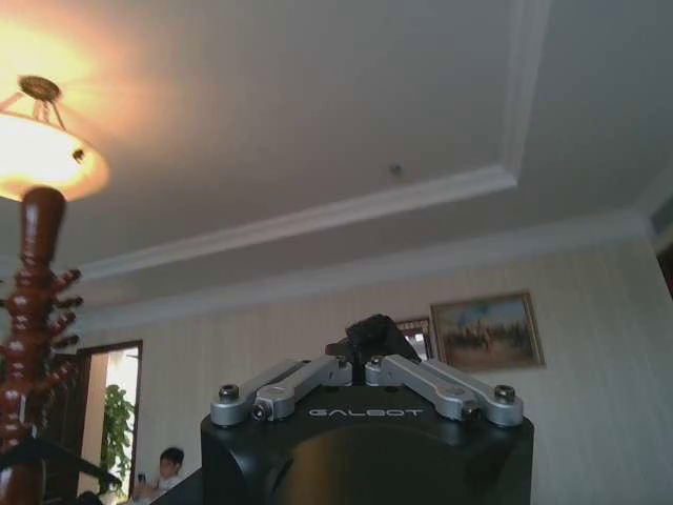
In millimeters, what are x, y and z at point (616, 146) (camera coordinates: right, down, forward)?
(1654, -633, 2369)

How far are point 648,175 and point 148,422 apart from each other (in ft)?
15.751

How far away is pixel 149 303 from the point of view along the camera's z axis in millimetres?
4631

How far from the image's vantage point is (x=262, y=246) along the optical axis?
10.844 feet

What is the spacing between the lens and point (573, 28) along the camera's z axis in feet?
5.034

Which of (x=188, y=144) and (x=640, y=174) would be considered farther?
(x=640, y=174)

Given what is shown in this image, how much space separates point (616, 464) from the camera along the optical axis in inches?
113.19

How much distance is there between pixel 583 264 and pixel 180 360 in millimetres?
3878

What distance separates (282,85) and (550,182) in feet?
6.284

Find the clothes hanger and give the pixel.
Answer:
[32, 347]

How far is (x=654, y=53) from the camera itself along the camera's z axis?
1.702 m

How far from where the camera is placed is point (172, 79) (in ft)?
5.718

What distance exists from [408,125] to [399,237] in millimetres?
1325

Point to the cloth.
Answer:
(376, 334)

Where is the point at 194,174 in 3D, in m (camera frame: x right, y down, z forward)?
(-0.824, -0.487, 2.454)

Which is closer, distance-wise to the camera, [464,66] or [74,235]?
[464,66]

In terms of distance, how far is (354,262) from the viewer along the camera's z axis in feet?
12.756

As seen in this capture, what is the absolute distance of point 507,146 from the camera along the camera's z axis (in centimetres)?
244.5

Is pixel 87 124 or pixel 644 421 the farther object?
pixel 644 421
